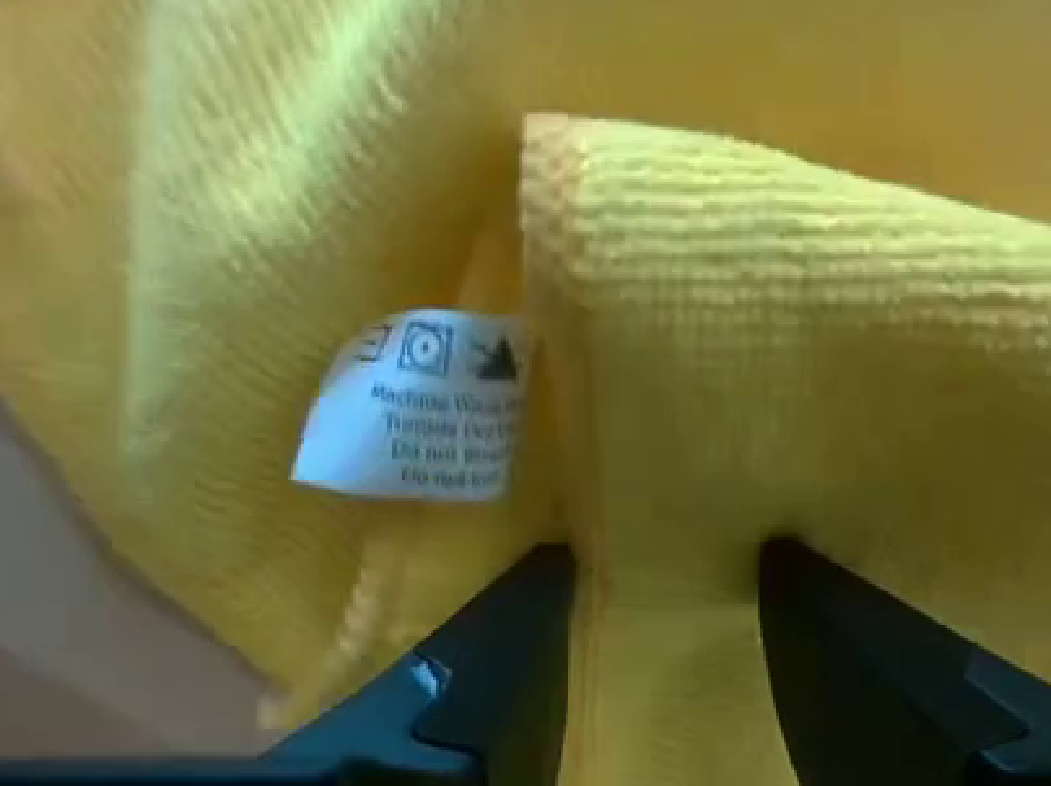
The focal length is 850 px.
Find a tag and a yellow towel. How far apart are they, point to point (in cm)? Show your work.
Tag: pixel (411, 426), depth ≈ 8.9 cm
Yellow towel: pixel (1005, 343), depth ≈ 8.0 cm
Gap in the image plane ≈ 5.9 cm
Depth gap = 8.9 − 8.0 = 0.9 cm
Straight-line distance = √(gap in the image plane² + depth gap²) = √(5.9² + 0.9²) = 6.0 cm
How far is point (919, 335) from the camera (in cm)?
8.1
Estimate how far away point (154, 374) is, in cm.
9.8
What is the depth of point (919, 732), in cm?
6.6
